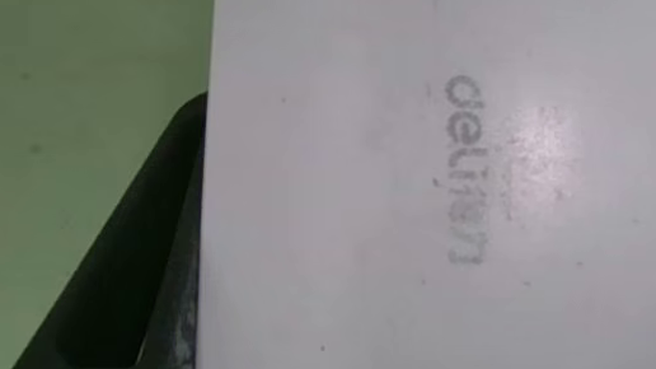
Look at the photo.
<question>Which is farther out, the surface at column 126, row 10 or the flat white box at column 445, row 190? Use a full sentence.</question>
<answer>Between the surface at column 126, row 10 and the flat white box at column 445, row 190, the more distant from the lens is the surface at column 126, row 10.</answer>
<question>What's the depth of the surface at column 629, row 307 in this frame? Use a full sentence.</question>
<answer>As far as I can tell, the surface at column 629, row 307 is 96mm from the camera.</answer>
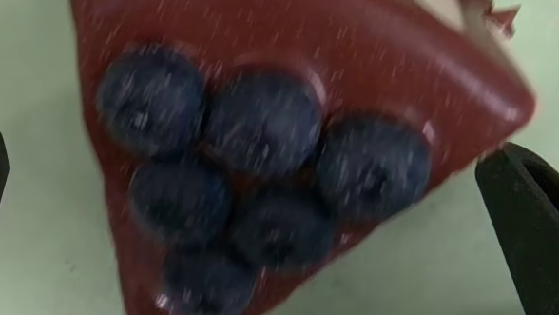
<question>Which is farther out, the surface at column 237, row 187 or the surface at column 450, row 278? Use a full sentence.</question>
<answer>Between the surface at column 237, row 187 and the surface at column 450, row 278, the more distant from the lens is the surface at column 450, row 278.</answer>
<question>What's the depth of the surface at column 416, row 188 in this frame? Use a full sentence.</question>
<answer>As far as I can tell, the surface at column 416, row 188 is 92mm from the camera.</answer>
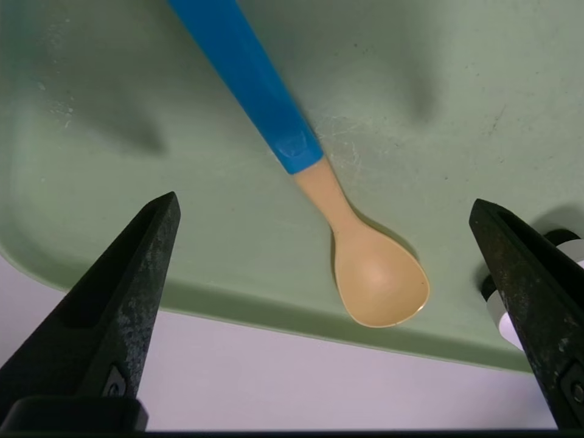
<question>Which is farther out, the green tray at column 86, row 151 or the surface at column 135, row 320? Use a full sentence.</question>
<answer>Between the green tray at column 86, row 151 and the surface at column 135, row 320, the more distant from the lens is the green tray at column 86, row 151.</answer>
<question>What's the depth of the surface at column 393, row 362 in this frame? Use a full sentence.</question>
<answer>As far as I can tell, the surface at column 393, row 362 is 248mm from the camera.</answer>
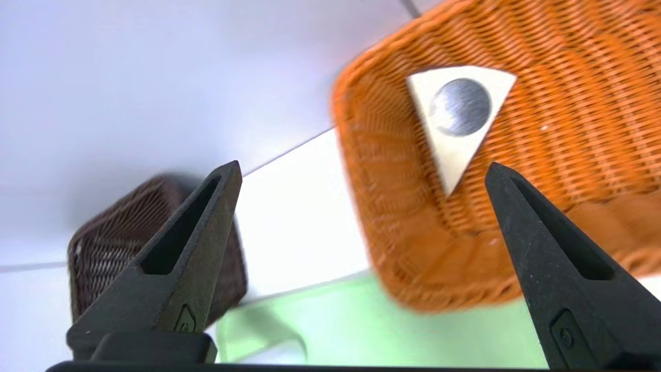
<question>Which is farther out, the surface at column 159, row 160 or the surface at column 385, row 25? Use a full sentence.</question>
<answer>Between the surface at column 159, row 160 and the surface at column 385, row 25, the more distant from the lens is the surface at column 159, row 160.</answer>
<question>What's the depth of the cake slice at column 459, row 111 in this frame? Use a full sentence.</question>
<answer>As far as I can tell, the cake slice at column 459, row 111 is 240mm from the camera.</answer>
